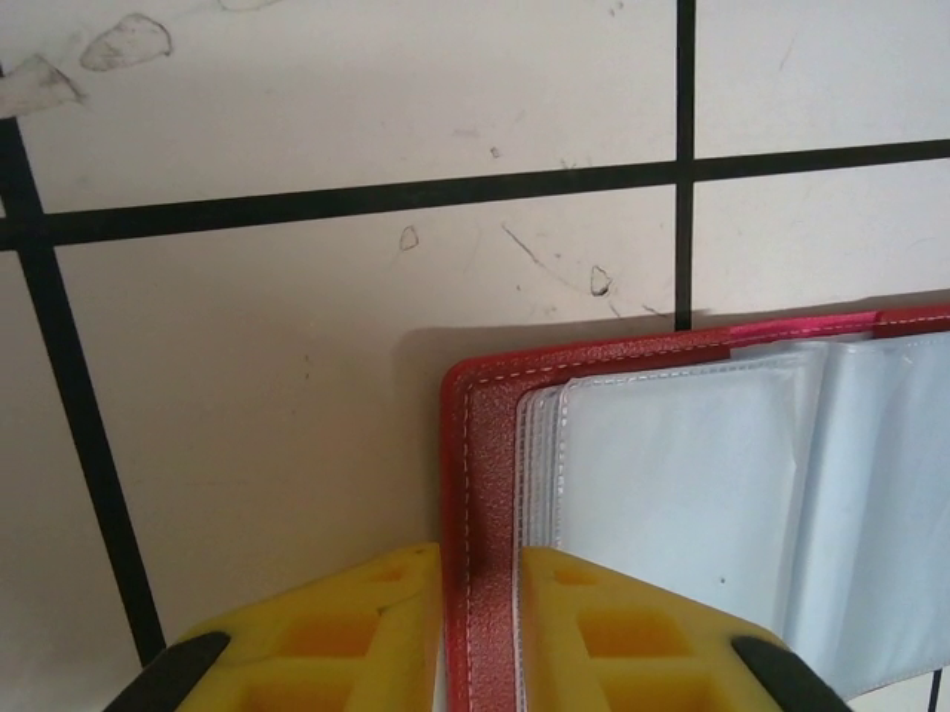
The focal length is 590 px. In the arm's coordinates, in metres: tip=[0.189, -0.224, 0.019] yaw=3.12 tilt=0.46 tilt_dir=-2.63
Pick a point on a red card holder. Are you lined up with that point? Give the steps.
Red card holder: pixel (478, 445)
Going straight down, the gripper lands at: (461, 547)
Gap right in the picture ≈ 0.004 m
Gap up in the picture ≈ 0.018 m
Picture right, in the arm's axes = (cos(yaw), sin(yaw)) = (cos(3.12), sin(3.12)) = (-1.000, 0.022)
Picture up, in the arm's axes = (-sin(yaw), cos(yaw)) = (-0.022, -1.000)
Move = gap right · picture right + gap up · picture up = 0.004 · (-1.000, 0.022) + 0.018 · (-0.022, -1.000) = (-0.004, -0.018) m
New position = tip + move = (0.189, -0.224) + (-0.004, -0.018) = (0.185, -0.242) m
Distance to move = √((-0.004)² + (-0.018)²) = 0.018 m
Lined up (within 0.02 m)? 0.018 < 0.02, so yes
